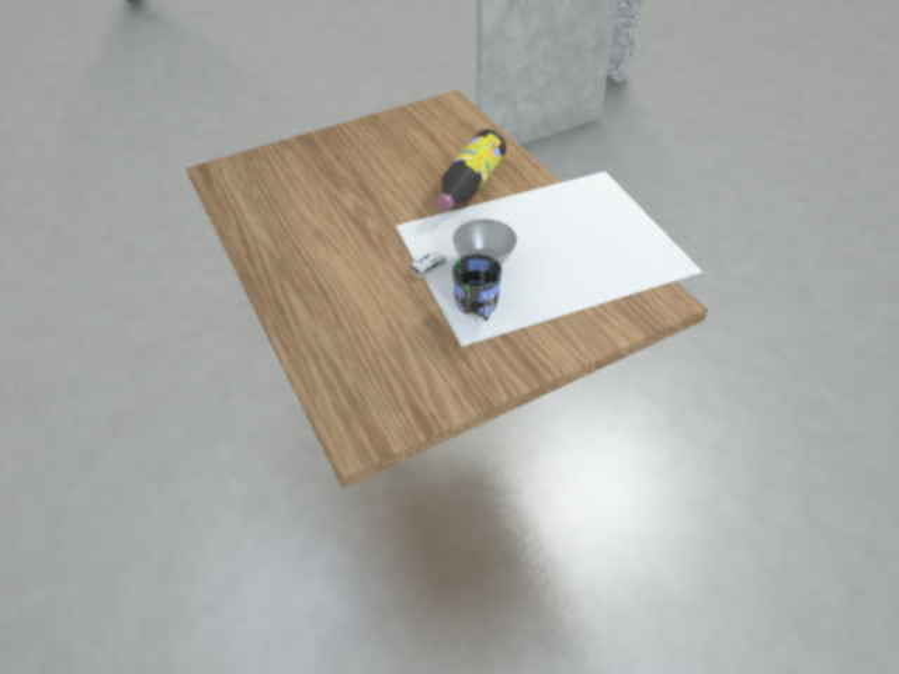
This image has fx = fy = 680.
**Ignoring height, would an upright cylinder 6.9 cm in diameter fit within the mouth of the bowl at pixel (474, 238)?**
Yes

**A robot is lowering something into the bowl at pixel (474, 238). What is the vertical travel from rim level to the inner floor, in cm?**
4.6

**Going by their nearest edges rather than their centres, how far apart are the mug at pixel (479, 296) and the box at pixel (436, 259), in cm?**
6.9

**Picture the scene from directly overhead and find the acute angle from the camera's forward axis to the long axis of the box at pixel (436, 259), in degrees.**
51

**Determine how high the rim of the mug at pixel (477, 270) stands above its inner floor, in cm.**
6.1

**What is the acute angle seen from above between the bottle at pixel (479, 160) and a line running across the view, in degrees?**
64

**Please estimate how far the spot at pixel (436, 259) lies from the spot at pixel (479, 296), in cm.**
15.0

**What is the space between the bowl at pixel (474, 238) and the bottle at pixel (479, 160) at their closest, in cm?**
7.3

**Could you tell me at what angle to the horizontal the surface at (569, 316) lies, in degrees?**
1

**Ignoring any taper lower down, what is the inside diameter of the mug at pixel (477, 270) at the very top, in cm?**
7.6

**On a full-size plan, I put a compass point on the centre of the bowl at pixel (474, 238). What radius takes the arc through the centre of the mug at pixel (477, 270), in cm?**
9.8

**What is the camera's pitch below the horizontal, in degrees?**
47

